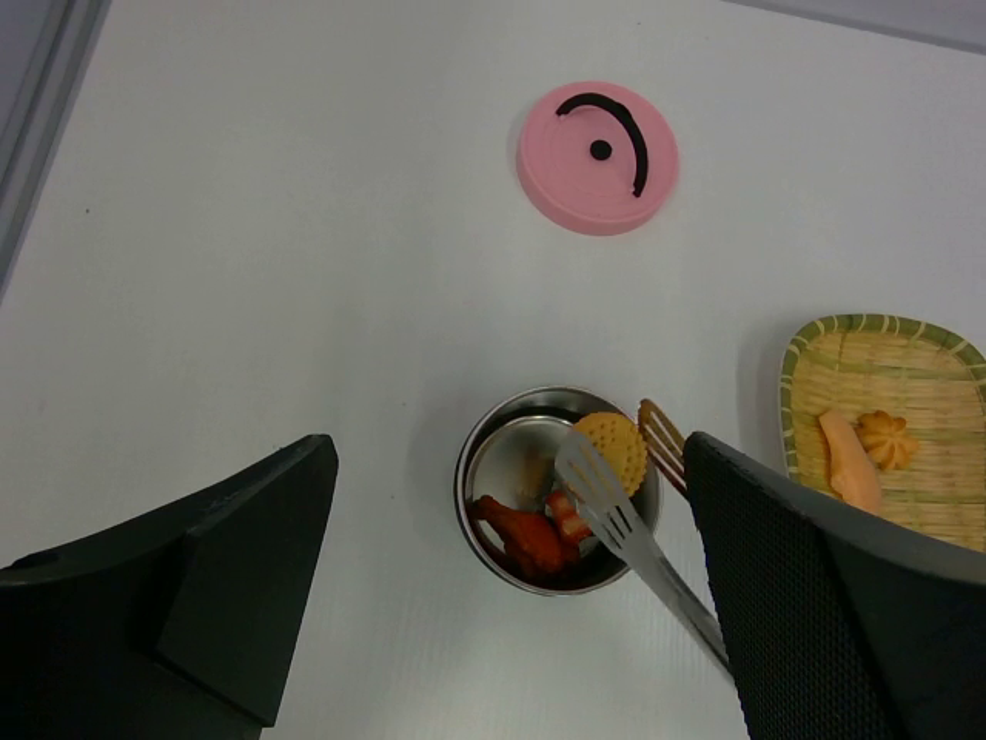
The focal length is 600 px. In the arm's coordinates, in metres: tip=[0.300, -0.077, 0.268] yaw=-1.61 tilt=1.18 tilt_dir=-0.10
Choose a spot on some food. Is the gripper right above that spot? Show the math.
Food: at (885, 438)
Where the gripper would land: (457, 510)
Gap right in the image ≈ 0.298 m
Gap up in the image ≈ 0.054 m
Image right, in the arm's axes = (cos(yaw), sin(yaw)) = (cos(-1.61), sin(-1.61)) = (-0.039, -0.999)
Image up, in the arm's axes = (-sin(yaw), cos(yaw)) = (0.999, -0.039)
Move = gap right * image right + gap up * image up = 0.298 * (-0.039, -0.999) + 0.054 * (0.999, -0.039) = (0.042, -0.300) m
New position = tip + move = (0.300, -0.077) + (0.042, -0.300) = (0.342, -0.377) m
Length of the move = sqrt(0.042^2 + (-0.300)^2) = 0.303 m
Lined up (within 0.02 m)? 0.303 >= 0.02, so no
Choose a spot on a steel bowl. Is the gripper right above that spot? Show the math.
Steel bowl: at (504, 463)
Where the gripper would land: (457, 510)
Gap right in the image ≈ 0.031 m
Gap up in the image ≈ 0.033 m
Image right, in the arm's axes = (cos(yaw), sin(yaw)) = (cos(-1.61), sin(-1.61)) = (-0.039, -0.999)
Image up, in the arm's axes = (-sin(yaw), cos(yaw)) = (0.999, -0.039)
Move = gap right * image right + gap up * image up = 0.031 * (-0.039, -0.999) + 0.033 * (0.999, -0.039) = (0.032, -0.032) m
New position = tip + move = (0.300, -0.077) + (0.032, -0.032) = (0.332, -0.109) m
Length of the move = sqrt(0.032^2 + (-0.032)^2) = 0.045 m
Lined up (within 0.02 m)? 0.045 >= 0.02, so no
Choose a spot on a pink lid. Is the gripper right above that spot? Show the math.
Pink lid: at (596, 153)
Where the gripper would land: (457, 510)
Gap right in the image ≈ 0.098 m
Gap up in the image ≈ 0.262 m
Image right, in the arm's axes = (cos(yaw), sin(yaw)) = (cos(-1.61), sin(-1.61)) = (-0.039, -0.999)
Image up, in the arm's axes = (-sin(yaw), cos(yaw)) = (0.999, -0.039)
Move = gap right * image right + gap up * image up = 0.098 * (-0.039, -0.999) + 0.262 * (0.999, -0.039) = (0.258, -0.108) m
New position = tip + move = (0.300, -0.077) + (0.258, -0.108) = (0.558, -0.185) m
Length of the move = sqrt(0.258^2 + (-0.108)^2) = 0.280 m
Lined up (within 0.02 m)? 0.280 >= 0.02, so no
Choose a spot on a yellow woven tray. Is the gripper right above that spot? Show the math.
Yellow woven tray: at (857, 363)
Where the gripper would land: (457, 510)
Gap right in the image ≈ 0.287 m
Gap up in the image ≈ 0.108 m
Image right, in the arm's axes = (cos(yaw), sin(yaw)) = (cos(-1.61), sin(-1.61)) = (-0.039, -0.999)
Image up, in the arm's axes = (-sin(yaw), cos(yaw)) = (0.999, -0.039)
Move = gap right * image right + gap up * image up = 0.287 * (-0.039, -0.999) + 0.108 * (0.999, -0.039) = (0.097, -0.291) m
New position = tip + move = (0.300, -0.077) + (0.097, -0.291) = (0.397, -0.368) m
Length of the move = sqrt(0.097^2 + (-0.291)^2) = 0.307 m
Lined up (within 0.02 m)? 0.307 >= 0.02, so no
